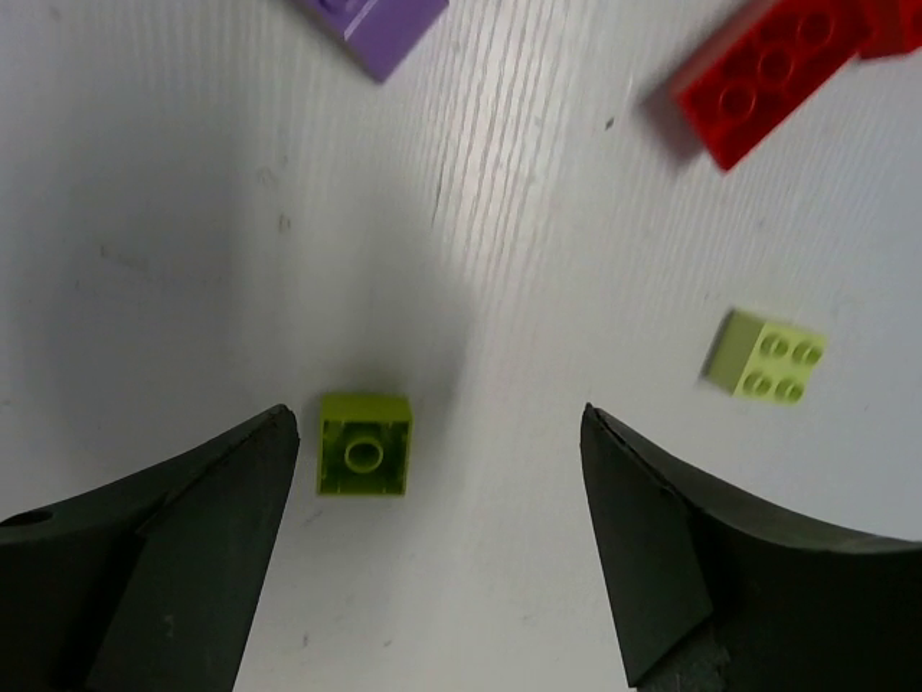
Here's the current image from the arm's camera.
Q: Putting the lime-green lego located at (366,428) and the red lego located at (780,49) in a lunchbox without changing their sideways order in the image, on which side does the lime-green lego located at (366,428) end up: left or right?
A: left
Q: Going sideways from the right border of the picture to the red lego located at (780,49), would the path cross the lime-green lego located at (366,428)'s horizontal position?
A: no
